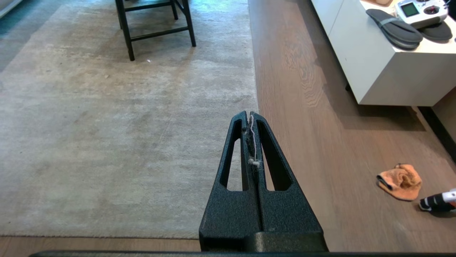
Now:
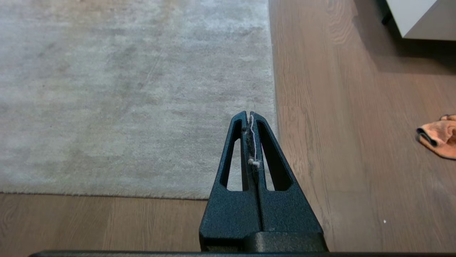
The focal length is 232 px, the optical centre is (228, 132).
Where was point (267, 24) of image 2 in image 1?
[254, 92]
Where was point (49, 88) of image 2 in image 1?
[82, 149]
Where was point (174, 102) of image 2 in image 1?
[181, 158]
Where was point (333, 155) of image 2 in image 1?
[309, 200]
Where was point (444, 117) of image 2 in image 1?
[397, 166]
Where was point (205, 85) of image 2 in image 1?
[206, 144]
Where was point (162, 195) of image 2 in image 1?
[172, 236]
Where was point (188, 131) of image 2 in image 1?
[193, 182]
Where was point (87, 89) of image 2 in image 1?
[112, 149]
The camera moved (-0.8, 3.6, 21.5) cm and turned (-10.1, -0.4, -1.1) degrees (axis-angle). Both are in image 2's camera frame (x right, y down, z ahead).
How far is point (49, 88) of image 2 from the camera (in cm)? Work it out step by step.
Same point in image 1: (82, 149)
Lens distortion: small
With the camera's turn undone = (82, 149) rotated by (10.1, 0.4, 1.1) degrees = (84, 105)
Parallax in x = 84 − 49 = 35 px
Pixels from centre = 84 − 228 = -144 px
Depth = (focal length × move right − pixels from centre × move ahead) ÷ parallax = (232 × (-0.8) − (-144) × 21.5) ÷ 35 = (-185.6 − (-3096)) ÷ 35 = 2910.4 ÷ 35 = 83.2 cm
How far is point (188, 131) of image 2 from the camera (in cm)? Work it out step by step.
Same point in image 1: (193, 182)
Lens distortion: small
With the camera's turn undone = (193, 182) rotated by (10.1, 0.4, 1.1) degrees = (195, 140)
Parallax in y = 140 − 131 = 9 px, too small to triangulate
Depth by eye ≈ 77.1 cm
